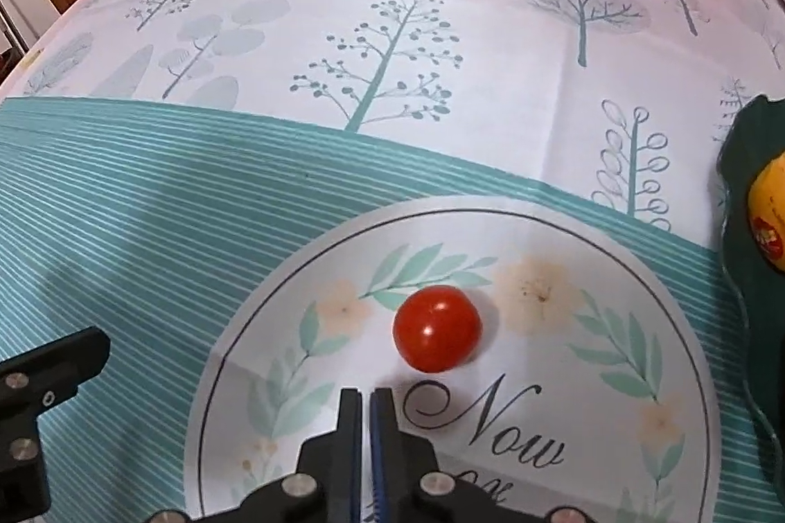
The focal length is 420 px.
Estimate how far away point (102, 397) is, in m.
0.154
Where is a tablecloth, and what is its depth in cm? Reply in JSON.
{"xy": [603, 506], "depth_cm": 11.3}
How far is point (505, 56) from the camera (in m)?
0.186
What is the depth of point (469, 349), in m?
0.127
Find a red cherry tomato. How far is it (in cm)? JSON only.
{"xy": [436, 328], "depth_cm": 12.3}
